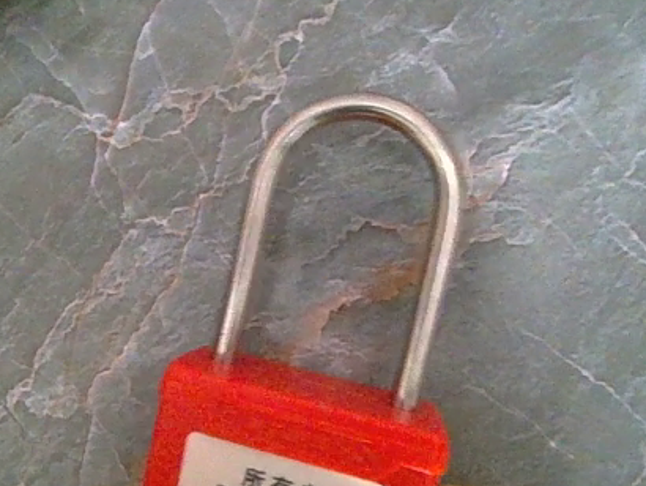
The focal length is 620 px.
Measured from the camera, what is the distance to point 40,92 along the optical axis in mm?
104

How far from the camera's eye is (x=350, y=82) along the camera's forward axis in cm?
9.9

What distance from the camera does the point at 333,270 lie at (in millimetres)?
98

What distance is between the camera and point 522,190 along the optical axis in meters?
0.096

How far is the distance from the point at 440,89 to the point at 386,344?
40mm

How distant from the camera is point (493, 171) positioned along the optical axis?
0.317ft

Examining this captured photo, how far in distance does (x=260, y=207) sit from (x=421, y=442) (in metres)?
0.040

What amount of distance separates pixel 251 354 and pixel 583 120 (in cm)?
6.1

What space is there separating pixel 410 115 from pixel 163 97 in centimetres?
4.1

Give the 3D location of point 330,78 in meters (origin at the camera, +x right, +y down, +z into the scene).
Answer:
(0.001, -0.025, 0.099)

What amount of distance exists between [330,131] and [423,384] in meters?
0.042

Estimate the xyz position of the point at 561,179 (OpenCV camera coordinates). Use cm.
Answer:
(3.5, -0.9, 9.6)

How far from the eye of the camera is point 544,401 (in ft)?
0.312

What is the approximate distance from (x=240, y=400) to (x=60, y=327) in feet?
0.138

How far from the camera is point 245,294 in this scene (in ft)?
0.297

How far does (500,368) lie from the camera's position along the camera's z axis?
96 mm

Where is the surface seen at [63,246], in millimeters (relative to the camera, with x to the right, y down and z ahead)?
(-44, 1, 102)

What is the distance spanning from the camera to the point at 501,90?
0.097m
